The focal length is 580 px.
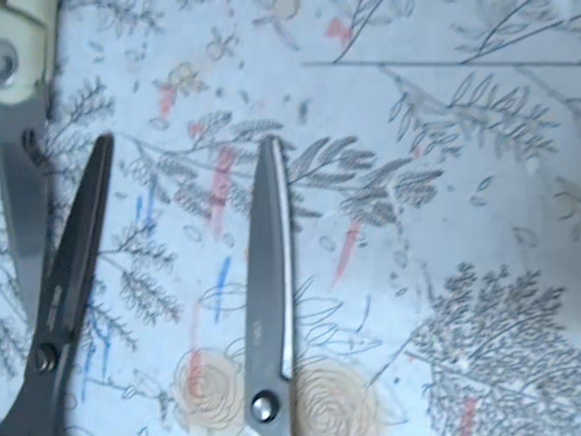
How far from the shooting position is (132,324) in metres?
0.216

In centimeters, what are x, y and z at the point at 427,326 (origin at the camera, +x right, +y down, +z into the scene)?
(4.4, 3.2, 17.7)

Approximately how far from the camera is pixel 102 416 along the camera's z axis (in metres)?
0.221

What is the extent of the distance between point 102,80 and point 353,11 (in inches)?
3.59

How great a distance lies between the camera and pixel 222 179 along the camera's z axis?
20.3cm

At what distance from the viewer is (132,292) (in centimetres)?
21.6

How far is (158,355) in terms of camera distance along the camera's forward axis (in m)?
0.212

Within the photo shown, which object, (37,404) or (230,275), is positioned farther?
(37,404)

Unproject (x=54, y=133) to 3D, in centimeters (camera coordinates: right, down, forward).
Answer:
(-7.9, -2.7, 22.6)

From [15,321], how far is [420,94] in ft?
0.540

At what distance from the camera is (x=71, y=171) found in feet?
0.736

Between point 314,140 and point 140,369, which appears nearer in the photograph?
point 314,140

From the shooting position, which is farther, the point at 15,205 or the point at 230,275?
the point at 15,205

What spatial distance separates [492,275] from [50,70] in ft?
0.540

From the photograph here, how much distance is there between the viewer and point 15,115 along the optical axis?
224mm

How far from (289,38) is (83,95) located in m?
0.077

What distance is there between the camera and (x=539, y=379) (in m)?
0.164

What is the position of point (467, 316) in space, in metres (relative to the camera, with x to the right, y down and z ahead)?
(0.056, 0.029, 0.173)

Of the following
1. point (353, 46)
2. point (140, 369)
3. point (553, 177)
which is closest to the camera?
point (553, 177)

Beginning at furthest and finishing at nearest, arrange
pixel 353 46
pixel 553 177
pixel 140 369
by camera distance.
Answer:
pixel 140 369, pixel 353 46, pixel 553 177

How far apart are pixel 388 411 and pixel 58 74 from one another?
0.158 metres

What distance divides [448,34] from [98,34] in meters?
0.121

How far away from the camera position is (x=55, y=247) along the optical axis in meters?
0.226
